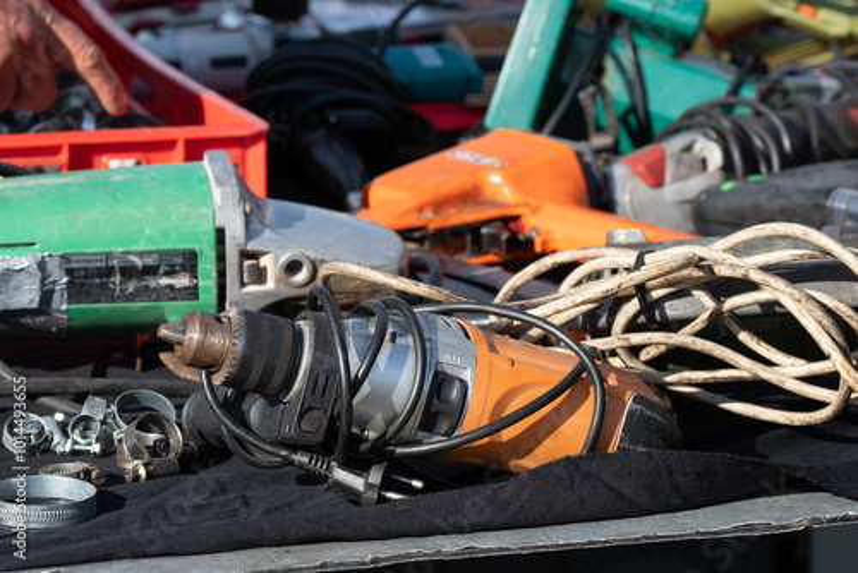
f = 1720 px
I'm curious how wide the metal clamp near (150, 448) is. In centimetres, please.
~3.7cm.
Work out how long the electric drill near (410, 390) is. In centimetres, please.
~26.5cm.
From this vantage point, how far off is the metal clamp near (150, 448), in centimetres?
~95.6cm.
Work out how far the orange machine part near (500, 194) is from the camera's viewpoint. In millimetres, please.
~1311mm.
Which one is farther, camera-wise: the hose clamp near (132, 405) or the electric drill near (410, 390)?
The hose clamp.
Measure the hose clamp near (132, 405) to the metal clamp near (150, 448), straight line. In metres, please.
~0.077m.
